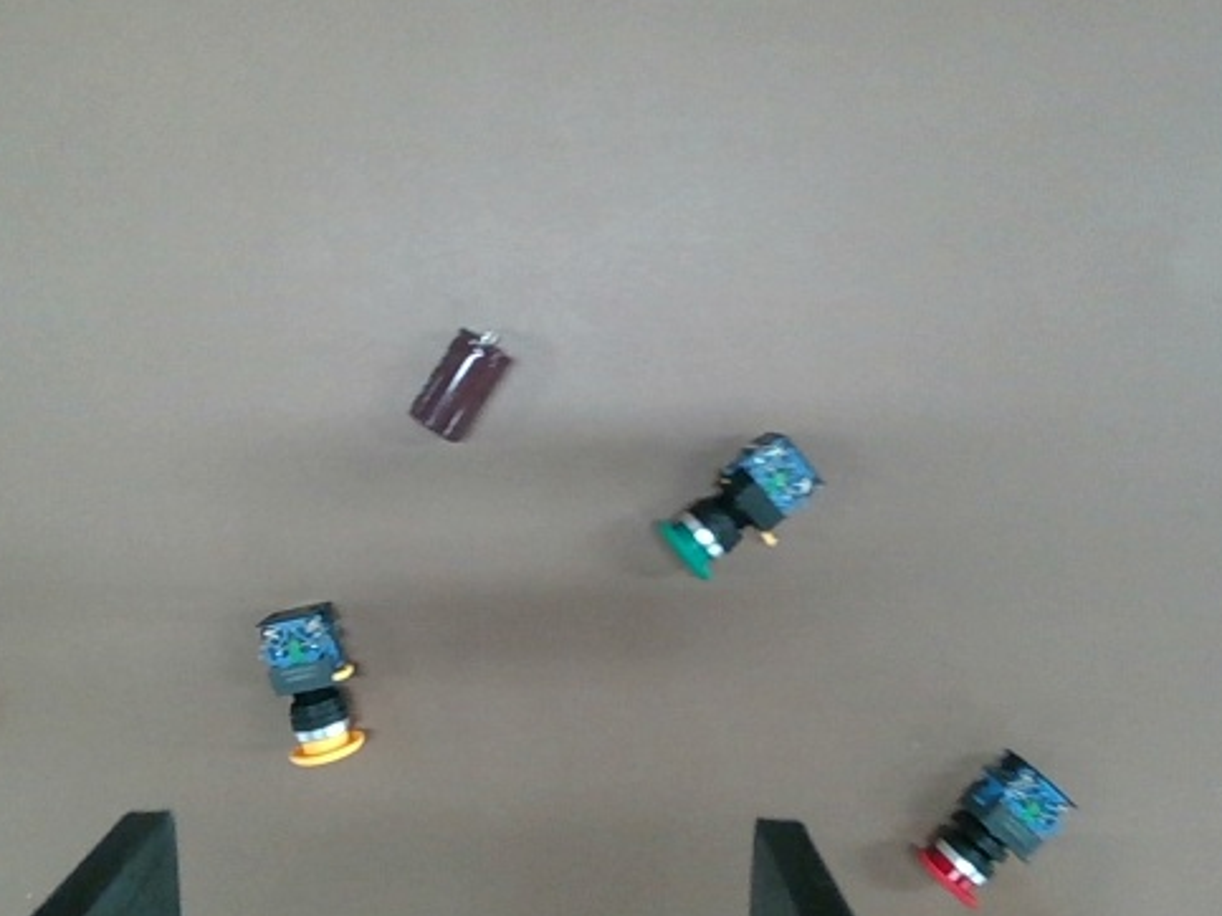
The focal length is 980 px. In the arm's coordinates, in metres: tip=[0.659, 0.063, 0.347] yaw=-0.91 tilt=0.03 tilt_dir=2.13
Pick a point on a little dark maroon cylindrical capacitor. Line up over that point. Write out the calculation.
Little dark maroon cylindrical capacitor: pixel (449, 403)
Spot straight below the gripper: (532, 520)
Offset right in the image ≈ -0.040 m
Offset up in the image ≈ 0.063 m
Image right, in the arm's axes = (cos(yaw), sin(yaw)) = (cos(-0.91), sin(-0.91)) = (0.614, -0.790)
Image up, in the arm's axes = (-sin(yaw), cos(yaw)) = (0.790, 0.614)
Move = offset right × image right + offset up × image up = -0.040 × (0.614, -0.790) + 0.063 × (0.790, 0.614) = (0.025, 0.070) m
New position = tip + move = (0.659, 0.063) + (0.025, 0.070) = (0.684, 0.133) m
Length of the move = √(0.025² + 0.070²) = 0.074 m
Lined up before the move (within 0.02 m)? 0.074 ≥ 0.02, so no
